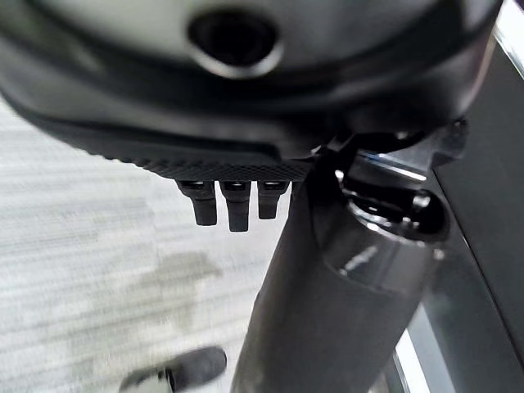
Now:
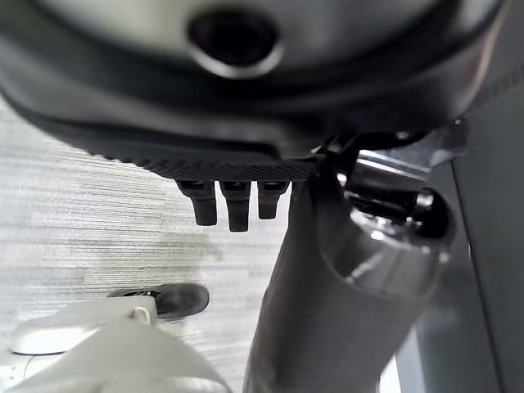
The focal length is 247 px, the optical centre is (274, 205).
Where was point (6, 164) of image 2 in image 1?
out of view
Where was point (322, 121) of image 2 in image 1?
on the gripper
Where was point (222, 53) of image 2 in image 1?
on the gripper
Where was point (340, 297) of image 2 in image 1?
on the gripper
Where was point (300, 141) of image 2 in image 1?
on the gripper
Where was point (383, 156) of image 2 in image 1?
moved
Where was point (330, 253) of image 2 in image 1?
on the gripper
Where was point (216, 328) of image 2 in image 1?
hidden
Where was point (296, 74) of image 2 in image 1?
on the gripper
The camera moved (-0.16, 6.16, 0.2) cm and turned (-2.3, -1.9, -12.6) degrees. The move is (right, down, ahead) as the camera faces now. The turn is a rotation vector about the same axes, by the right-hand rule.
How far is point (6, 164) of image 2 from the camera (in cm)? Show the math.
Match in image 1: out of view, so can't triangulate
Depth ≈ 49.1 cm
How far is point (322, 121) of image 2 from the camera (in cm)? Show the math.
Match in image 1: it moves with the camera, so can't triangulate
Depth ≈ 5.3 cm
